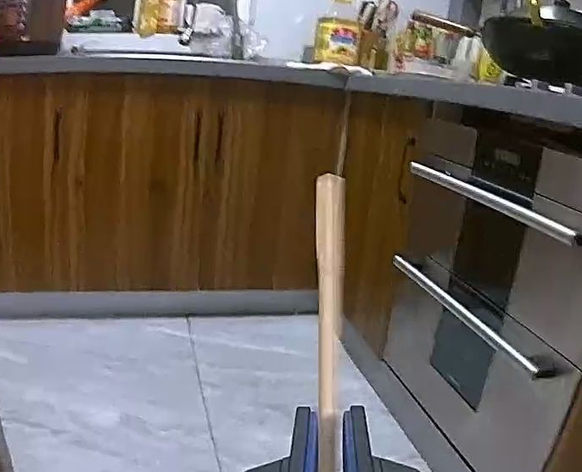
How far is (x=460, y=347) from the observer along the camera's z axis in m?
0.926

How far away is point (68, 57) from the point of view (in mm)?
1256

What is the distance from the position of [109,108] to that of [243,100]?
14.64 inches

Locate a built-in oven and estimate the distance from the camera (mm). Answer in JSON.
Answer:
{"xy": [502, 269], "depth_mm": 818}

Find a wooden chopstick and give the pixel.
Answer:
[330, 286]

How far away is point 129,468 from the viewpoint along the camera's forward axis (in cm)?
94.2

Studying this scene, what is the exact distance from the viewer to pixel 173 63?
1339 mm

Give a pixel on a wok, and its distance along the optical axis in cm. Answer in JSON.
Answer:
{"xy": [557, 45], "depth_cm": 93.8}

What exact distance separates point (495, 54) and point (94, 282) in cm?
124.3

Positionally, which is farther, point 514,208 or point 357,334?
point 357,334

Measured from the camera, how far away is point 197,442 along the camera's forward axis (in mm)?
1046

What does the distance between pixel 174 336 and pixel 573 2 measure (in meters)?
1.551

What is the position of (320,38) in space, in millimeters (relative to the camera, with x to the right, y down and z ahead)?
(94, -694, 1736)

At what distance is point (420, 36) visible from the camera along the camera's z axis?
5.565 ft

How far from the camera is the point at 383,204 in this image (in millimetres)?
1273

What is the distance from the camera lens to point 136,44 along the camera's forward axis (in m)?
1.780

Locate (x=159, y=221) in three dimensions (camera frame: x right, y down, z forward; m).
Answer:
(-0.379, -0.046, 1.474)

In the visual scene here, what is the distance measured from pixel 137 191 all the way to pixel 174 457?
75.1 cm

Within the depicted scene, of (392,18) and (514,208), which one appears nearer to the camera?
(514,208)

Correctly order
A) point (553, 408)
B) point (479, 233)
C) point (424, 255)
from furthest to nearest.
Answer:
point (424, 255) > point (479, 233) > point (553, 408)
